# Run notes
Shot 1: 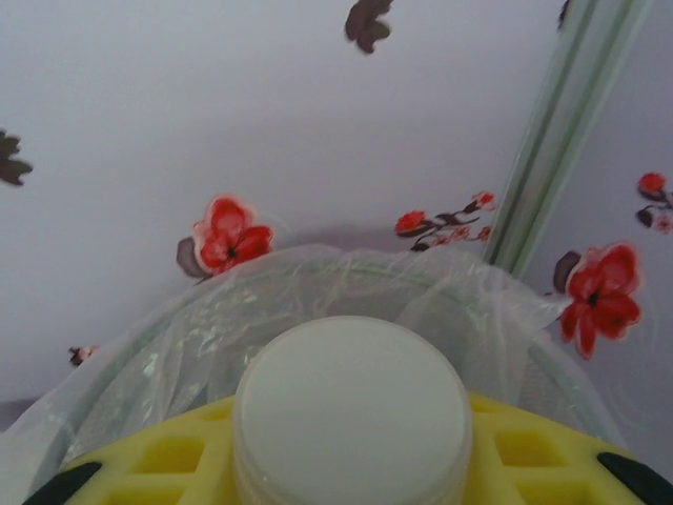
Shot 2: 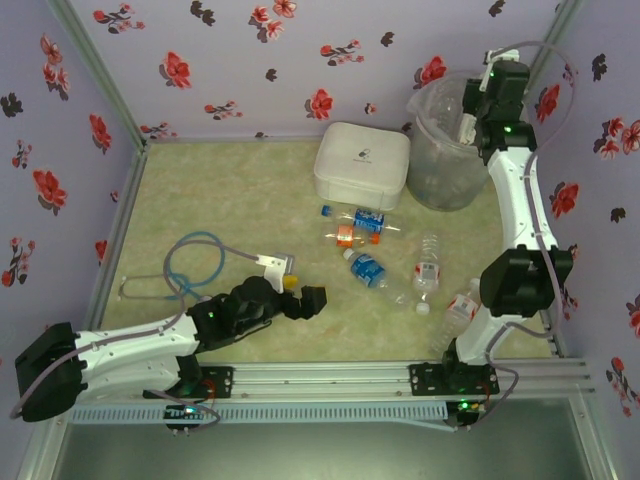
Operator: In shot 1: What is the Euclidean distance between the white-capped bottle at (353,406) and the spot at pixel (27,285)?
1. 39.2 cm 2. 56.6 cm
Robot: 1
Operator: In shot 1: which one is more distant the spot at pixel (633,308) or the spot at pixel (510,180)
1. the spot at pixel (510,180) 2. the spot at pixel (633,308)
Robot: 1
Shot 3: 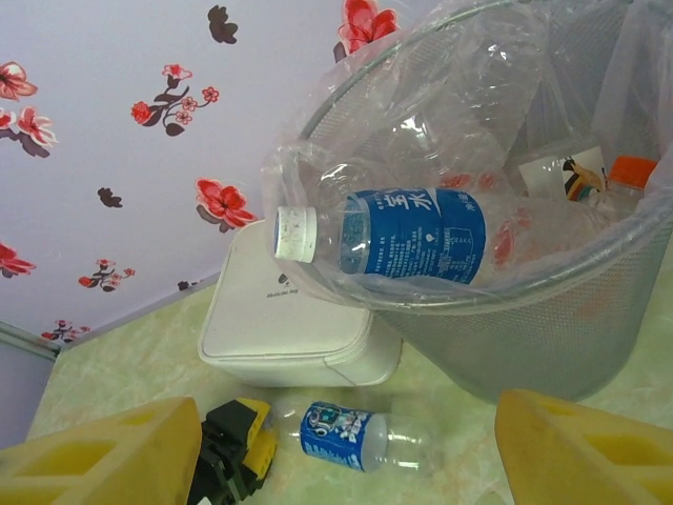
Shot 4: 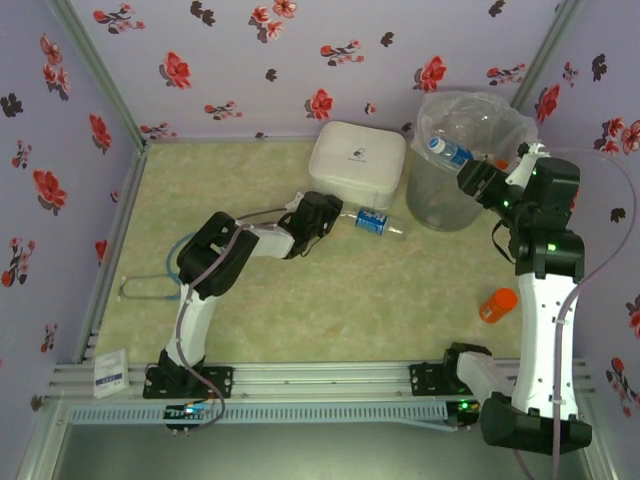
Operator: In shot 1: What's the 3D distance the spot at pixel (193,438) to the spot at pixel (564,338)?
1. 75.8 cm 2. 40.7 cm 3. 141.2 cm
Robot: 2
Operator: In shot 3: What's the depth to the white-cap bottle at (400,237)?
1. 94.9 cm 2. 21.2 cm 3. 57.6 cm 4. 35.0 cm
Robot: 2
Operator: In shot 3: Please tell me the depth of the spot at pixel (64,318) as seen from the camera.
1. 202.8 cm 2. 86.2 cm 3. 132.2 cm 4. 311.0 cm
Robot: 2
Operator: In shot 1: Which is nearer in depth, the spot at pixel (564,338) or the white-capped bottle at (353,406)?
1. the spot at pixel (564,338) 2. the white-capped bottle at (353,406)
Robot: 2
